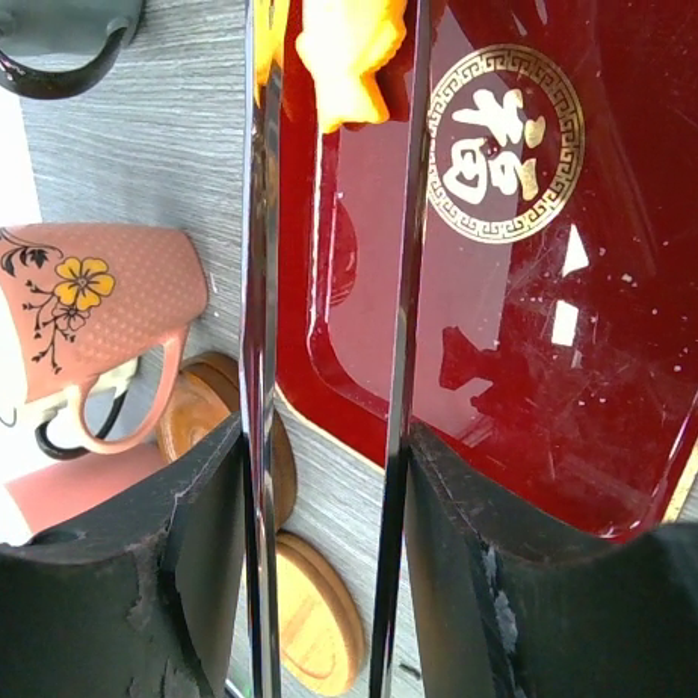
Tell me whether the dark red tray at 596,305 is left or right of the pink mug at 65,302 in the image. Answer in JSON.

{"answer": "right"}

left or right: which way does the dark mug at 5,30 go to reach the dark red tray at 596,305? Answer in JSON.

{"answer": "right"}

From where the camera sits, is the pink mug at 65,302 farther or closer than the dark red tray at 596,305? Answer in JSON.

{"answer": "farther"}

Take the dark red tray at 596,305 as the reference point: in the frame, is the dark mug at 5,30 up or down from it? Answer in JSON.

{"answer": "up"}

